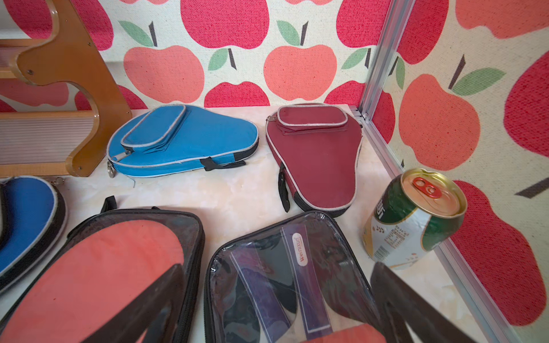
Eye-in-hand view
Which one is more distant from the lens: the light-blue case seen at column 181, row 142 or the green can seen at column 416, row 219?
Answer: The light-blue case is further away.
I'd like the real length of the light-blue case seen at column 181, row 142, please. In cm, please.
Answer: My estimate is 27.4cm.
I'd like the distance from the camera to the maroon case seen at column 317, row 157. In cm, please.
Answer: The maroon case seen at column 317, row 157 sits about 32.9cm away.
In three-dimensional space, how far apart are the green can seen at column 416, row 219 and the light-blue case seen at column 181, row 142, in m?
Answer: I'd say 0.359m.
